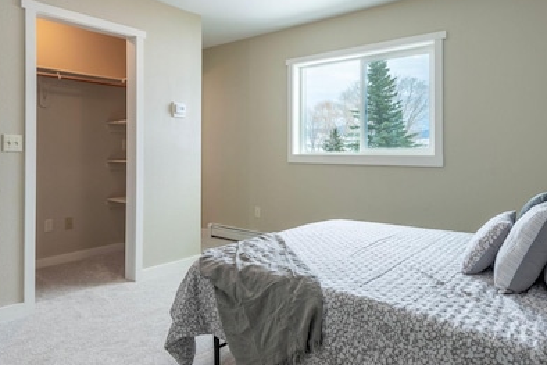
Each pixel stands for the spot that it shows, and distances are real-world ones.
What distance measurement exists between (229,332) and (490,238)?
3.86ft

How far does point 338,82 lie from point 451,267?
8.67 ft

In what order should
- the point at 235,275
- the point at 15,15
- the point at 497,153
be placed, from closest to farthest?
the point at 235,275 < the point at 15,15 < the point at 497,153

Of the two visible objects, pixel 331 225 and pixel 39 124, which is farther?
pixel 39 124

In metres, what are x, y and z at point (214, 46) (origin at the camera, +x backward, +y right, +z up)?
(-4.96, -0.77, 1.76)

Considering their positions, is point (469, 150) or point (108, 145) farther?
point (108, 145)

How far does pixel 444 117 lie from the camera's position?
3391 mm

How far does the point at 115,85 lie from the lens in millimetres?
4138

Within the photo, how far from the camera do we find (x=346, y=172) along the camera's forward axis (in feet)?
13.0

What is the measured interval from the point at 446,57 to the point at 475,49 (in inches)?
8.5

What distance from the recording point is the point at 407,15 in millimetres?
3480

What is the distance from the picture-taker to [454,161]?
133 inches

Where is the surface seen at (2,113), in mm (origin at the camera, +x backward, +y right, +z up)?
(-2471, -1789, 458)

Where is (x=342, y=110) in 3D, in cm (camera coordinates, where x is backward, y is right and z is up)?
(-411, 70, 75)

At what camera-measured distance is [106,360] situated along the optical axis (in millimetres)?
2127

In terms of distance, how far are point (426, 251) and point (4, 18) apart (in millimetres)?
2942

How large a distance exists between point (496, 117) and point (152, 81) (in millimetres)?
2814

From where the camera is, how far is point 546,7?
9.52ft

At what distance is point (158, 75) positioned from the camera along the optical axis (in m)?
3.44

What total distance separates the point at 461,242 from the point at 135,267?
8.14ft

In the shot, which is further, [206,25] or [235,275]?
[206,25]

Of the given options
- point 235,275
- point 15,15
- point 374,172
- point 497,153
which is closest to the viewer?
point 235,275

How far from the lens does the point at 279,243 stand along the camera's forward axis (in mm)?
2154
